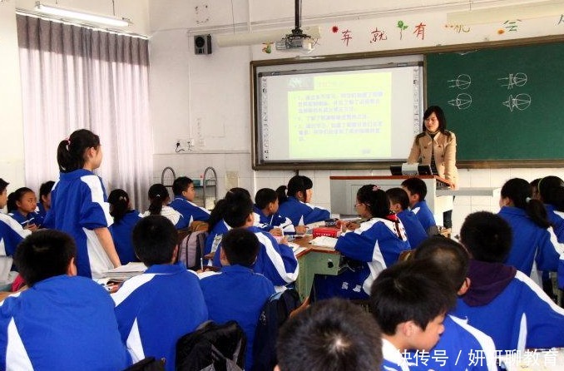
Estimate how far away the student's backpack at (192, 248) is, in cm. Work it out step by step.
Endpoints: (194, 231), (190, 269)
Real size ≈ 25.3 cm
Size in pixels = √((194 - 190)² + (269 - 231)²) = 38 px
Focal length ≈ 580 px
Distance from the camera = focal length · real size / size in pixels = 580 · 25.3 / 38 = 386.2 cm
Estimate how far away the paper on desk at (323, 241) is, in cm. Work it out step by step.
Endpoints: (309, 241), (335, 244)
Real size ≈ 18.2 cm
Size in pixels = √((335 - 309)² + (244 - 241)²) = 26 px
Distance from the camera = focal length · real size / size in pixels = 580 · 18.2 / 26 = 406.0 cm
